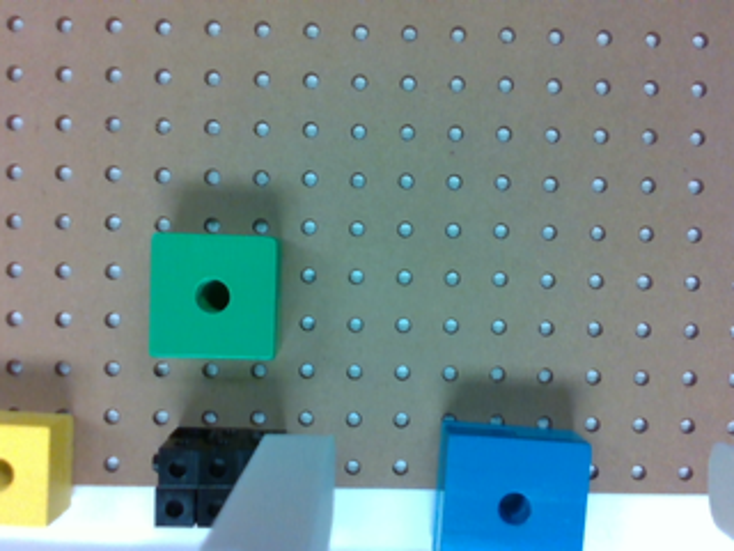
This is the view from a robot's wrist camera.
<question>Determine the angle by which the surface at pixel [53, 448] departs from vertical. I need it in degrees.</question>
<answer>about 4 deg</answer>
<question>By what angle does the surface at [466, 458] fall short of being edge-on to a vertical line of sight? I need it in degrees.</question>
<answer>about 89 deg</answer>
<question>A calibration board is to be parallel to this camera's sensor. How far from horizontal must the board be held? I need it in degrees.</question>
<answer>about 2 deg</answer>
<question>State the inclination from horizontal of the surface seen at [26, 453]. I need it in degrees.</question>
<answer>about 1 deg</answer>
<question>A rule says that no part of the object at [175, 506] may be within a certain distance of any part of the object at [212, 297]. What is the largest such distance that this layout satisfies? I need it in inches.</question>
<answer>about 2.4 inches</answer>
